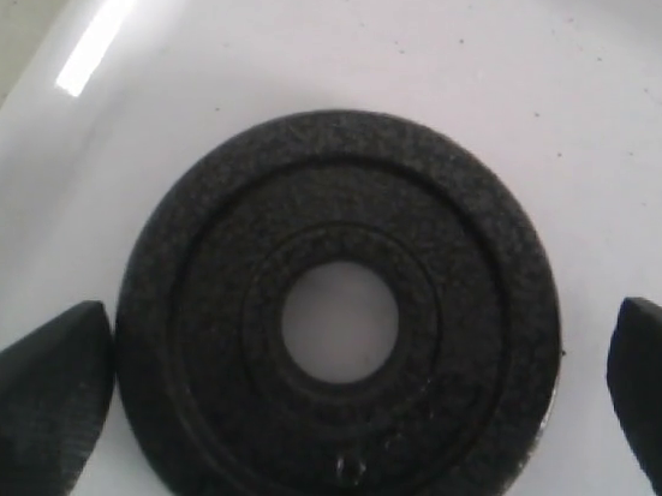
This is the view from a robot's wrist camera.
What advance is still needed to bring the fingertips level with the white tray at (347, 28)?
2.0 inches
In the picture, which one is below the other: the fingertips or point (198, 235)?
the fingertips
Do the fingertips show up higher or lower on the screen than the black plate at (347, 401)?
higher
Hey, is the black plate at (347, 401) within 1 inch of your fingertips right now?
yes
